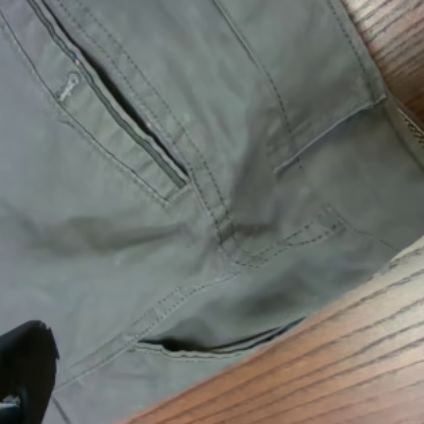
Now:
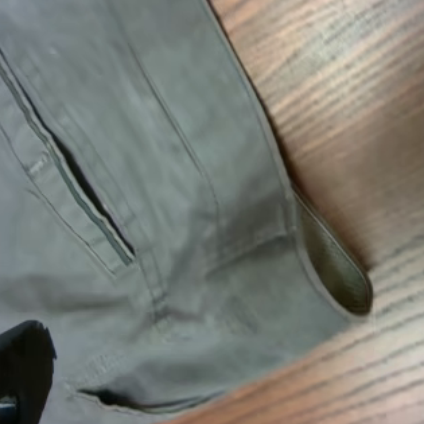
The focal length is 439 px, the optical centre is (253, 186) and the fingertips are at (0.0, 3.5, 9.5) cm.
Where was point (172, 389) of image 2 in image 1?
[245, 324]
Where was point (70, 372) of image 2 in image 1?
[128, 322]
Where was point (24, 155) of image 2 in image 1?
[52, 79]
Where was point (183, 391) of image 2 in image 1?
[257, 324]
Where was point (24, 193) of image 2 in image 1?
[57, 124]
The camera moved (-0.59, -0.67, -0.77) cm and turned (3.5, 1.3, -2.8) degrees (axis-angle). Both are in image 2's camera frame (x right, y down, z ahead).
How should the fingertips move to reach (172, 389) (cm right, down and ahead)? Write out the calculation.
Match in image 1: (245, 324)
Lens distortion: too large to triangulate
Estimated depth ≈ 23.2 cm
Right of the camera = (x − centre x) × depth ÷ focal length = (172 − 253) × 23.2 ÷ 439 = -4.3 cm
Down from the camera = (y − centre y) × depth ÷ focal length = (389 − 186) × 23.2 ÷ 439 = 10.7 cm
Offset = (right, down, depth) − fingertips = (-4.3, 10.7, 23.2) − (0.0, 3.5, 9.5) = (-4.3, 7.2, 13.7) cm
If I closed now, would that point be between the fingertips? no
